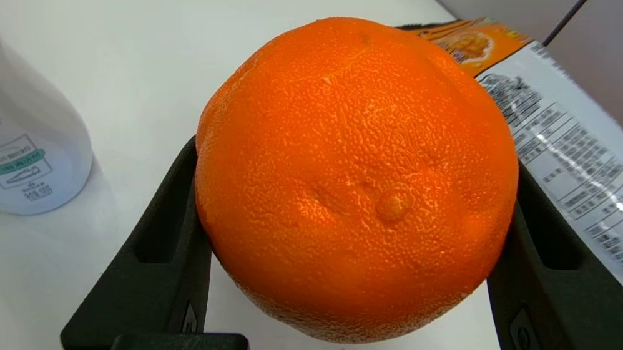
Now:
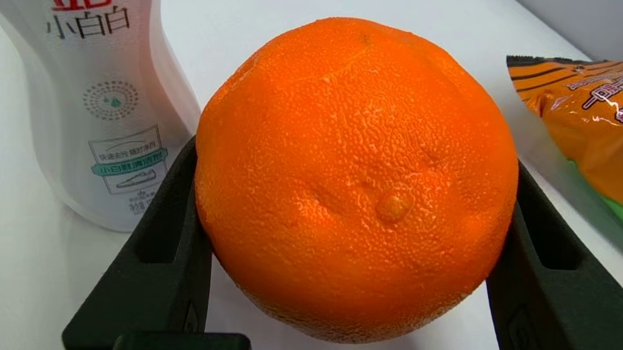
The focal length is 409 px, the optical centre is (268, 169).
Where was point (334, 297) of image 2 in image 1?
on the gripper
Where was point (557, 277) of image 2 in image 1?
on the gripper
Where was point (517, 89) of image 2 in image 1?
hidden
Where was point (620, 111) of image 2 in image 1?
hidden
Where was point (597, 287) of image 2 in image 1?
on the gripper
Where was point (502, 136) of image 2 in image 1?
on the gripper
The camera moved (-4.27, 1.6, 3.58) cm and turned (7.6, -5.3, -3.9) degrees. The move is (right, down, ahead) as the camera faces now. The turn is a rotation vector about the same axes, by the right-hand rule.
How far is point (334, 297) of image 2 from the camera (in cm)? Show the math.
Match in image 1: it moves with the camera, so can't triangulate
Depth by eye ~ 7.6 cm
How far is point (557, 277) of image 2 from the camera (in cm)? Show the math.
Match in image 1: it moves with the camera, so can't triangulate
Depth by eye ~ 7.7 cm
